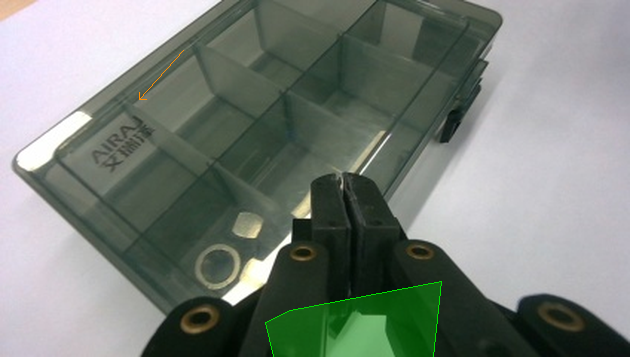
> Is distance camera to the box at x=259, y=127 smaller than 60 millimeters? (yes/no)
no
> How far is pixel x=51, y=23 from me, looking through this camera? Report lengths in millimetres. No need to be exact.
249 millimeters, roughly.
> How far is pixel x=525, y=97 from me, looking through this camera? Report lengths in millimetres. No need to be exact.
It's about 197 millimeters away.
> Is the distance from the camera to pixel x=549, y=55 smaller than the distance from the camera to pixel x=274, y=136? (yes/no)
no
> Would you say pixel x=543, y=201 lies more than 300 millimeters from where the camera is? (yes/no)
no
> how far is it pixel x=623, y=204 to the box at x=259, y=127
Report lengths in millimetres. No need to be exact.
Around 186 millimeters, point to point.
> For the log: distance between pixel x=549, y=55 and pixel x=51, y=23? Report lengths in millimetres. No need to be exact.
About 365 millimeters apart.
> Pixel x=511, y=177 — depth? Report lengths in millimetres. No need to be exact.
Somewhere near 171 millimeters.
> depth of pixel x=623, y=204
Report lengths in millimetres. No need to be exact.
162 millimeters.
